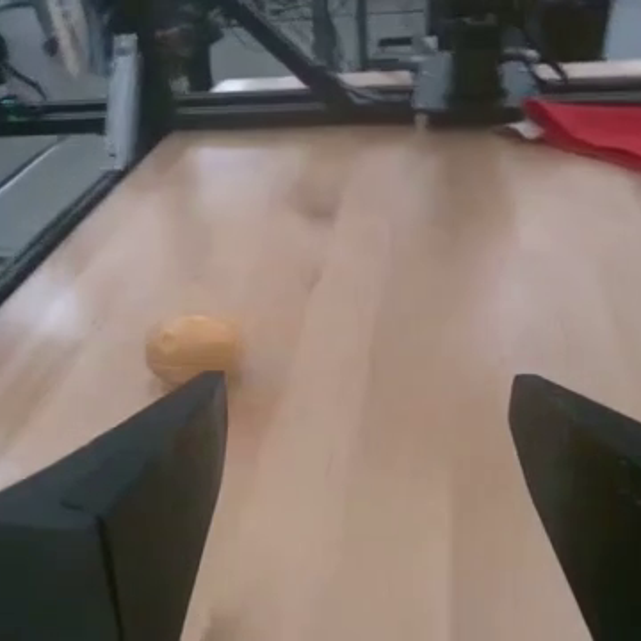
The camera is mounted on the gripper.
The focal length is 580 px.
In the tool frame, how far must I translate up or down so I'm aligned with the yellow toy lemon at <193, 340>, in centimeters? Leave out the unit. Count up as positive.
-7.2
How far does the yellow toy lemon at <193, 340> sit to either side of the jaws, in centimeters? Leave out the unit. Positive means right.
-7.8
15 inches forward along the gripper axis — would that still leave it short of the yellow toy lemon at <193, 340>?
no
